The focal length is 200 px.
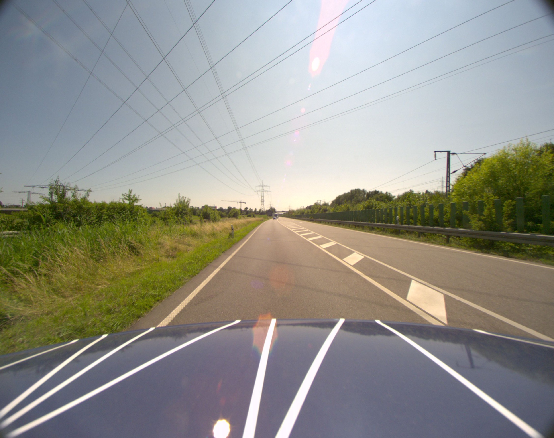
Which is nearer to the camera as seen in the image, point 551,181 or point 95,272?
point 95,272

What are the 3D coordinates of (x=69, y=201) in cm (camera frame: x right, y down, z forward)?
(-1379, -116, 1320)

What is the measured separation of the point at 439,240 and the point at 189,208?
31.3 metres

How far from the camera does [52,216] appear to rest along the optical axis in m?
12.4

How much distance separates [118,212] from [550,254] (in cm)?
2479

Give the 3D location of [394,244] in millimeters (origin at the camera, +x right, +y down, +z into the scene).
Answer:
(5932, 1302, 10292)

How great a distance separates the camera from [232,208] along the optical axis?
71.9 meters

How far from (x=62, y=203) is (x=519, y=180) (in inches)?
1019

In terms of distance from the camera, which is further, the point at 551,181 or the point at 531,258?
the point at 551,181

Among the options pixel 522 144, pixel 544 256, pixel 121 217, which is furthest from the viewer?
pixel 121 217

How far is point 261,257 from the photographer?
8.16 m

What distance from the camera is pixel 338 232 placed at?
17466mm

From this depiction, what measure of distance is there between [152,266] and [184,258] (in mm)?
1506

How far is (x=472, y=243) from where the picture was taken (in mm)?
8466

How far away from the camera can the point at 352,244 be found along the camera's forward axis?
10.9 meters

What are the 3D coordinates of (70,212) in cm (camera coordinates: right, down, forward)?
(-1397, -41, 1343)

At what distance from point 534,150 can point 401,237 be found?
6604 millimetres

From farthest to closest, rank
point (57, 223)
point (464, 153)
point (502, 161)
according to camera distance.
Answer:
point (464, 153) > point (57, 223) > point (502, 161)

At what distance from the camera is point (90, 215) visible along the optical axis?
1470 cm

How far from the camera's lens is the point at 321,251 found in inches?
371

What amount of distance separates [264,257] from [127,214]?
16495 mm

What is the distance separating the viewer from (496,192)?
1019 centimetres

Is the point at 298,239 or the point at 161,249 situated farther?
the point at 298,239
